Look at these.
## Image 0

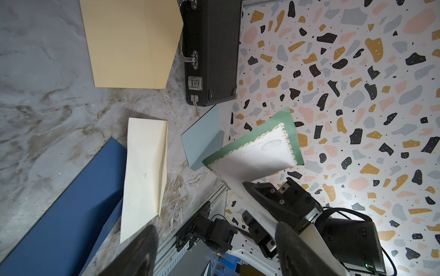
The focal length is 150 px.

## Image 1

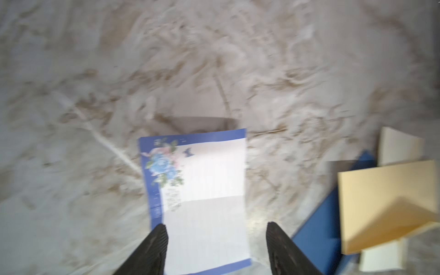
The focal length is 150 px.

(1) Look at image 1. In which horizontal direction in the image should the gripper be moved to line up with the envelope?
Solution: Right.
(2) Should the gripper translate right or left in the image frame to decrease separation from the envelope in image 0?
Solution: Left.
